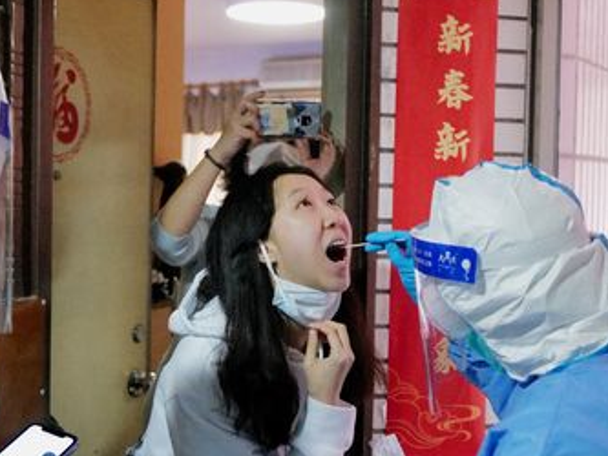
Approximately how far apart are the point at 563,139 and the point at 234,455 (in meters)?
1.65

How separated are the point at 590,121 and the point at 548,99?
0.73 feet

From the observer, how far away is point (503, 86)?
9.91 ft

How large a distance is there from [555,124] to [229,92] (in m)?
6.99

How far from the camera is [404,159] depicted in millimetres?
2901

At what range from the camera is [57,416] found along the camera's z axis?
301cm

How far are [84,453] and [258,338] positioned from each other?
1328 millimetres

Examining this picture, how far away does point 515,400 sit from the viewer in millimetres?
1581

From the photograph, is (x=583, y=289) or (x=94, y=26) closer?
(x=583, y=289)

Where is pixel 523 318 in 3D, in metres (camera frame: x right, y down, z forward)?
(0.35, 0.14, 1.53)

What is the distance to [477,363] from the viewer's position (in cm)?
172

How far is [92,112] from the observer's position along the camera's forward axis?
317 cm

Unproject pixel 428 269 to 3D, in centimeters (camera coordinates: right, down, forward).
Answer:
(21, 7, 165)

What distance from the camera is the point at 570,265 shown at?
5.00 ft

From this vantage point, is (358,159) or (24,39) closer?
(24,39)

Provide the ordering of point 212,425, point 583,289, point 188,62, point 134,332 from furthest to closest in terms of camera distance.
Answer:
point 188,62 > point 134,332 > point 212,425 > point 583,289

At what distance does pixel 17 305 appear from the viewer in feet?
6.61

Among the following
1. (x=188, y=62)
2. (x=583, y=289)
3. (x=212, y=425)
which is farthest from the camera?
(x=188, y=62)

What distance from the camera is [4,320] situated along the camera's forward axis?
186cm

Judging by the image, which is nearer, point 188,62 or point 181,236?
point 181,236

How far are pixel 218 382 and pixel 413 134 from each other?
122 centimetres

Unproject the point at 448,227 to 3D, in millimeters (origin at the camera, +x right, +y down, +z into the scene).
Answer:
(244, -2, 1625)

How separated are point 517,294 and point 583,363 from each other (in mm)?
146
